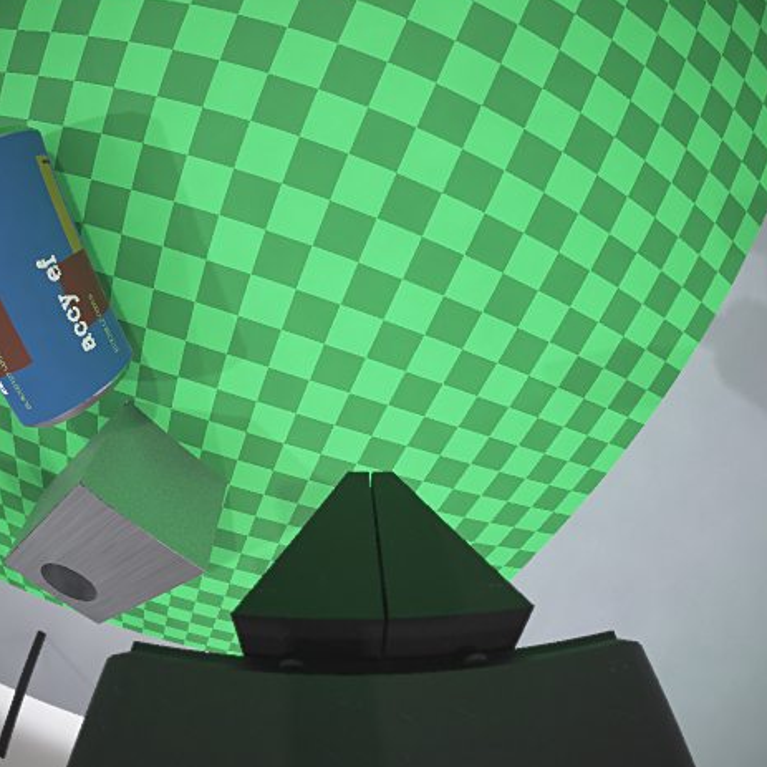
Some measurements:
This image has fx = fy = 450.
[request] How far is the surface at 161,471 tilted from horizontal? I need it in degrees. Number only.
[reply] 90
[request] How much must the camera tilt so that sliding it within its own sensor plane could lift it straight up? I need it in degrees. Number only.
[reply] 58
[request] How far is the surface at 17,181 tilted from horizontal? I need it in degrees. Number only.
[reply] 66
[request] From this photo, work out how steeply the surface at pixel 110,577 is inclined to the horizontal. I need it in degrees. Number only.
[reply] 0
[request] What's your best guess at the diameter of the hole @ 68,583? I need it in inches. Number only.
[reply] 1.5
